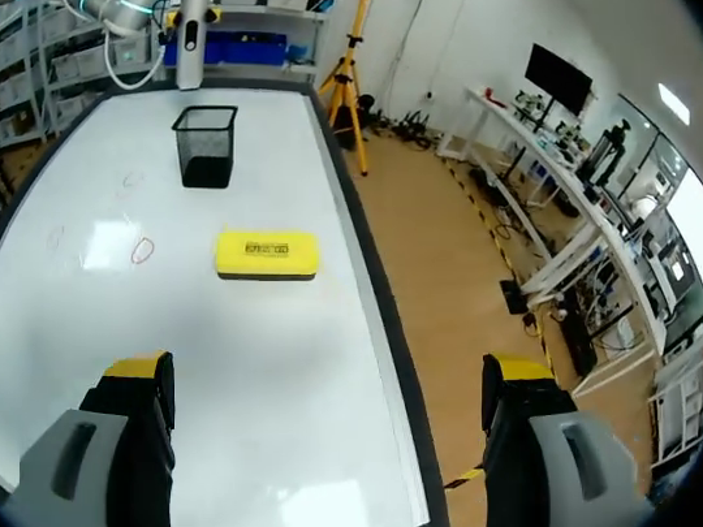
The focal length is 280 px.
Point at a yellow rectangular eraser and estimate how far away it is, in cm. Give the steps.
Position in the image: (257, 255)
Edges: (216, 255), (318, 255)
Size in the image = 318 - 216 = 102 px
Actual size ≈ 10.7 cm
Depth = focal length × actual size / size in the image = 280 × 10.7 / 102 = 29.4 cm
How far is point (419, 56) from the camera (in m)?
2.089
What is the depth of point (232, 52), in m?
1.428
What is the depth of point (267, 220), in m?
0.347
